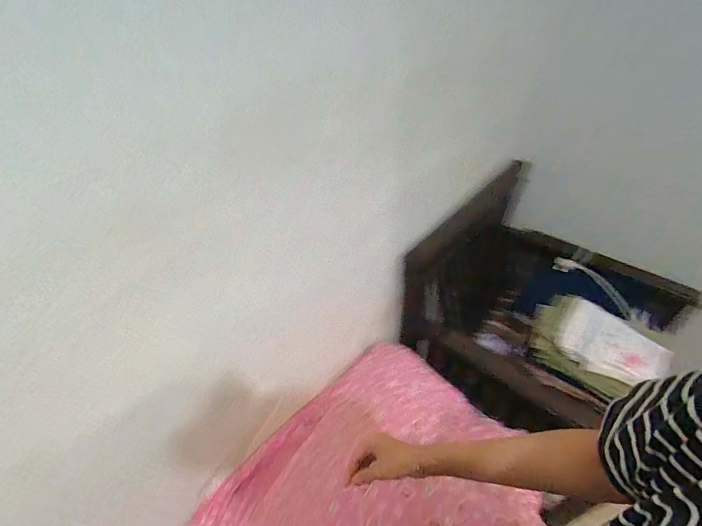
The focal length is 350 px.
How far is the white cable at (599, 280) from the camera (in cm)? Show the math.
Edges: (556, 257), (648, 322)
Actual span ~ 35.4 cm
Span in the image = sqrt((648 - 556)**2 + (322 - 257)**2) = 113 px
Distance from the camera = focal length * actual span / span in the image = 350 * 35.4 / 113 = 109.6 cm
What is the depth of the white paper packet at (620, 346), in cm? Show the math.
Edges: (557, 310), (667, 371)
Actual span ~ 28.8 cm
Span in the image = sqrt((667 - 557)**2 + (371 - 310)**2) = 126 px
Distance from the camera = focal length * actual span / span in the image = 350 * 28.8 / 126 = 80.0 cm
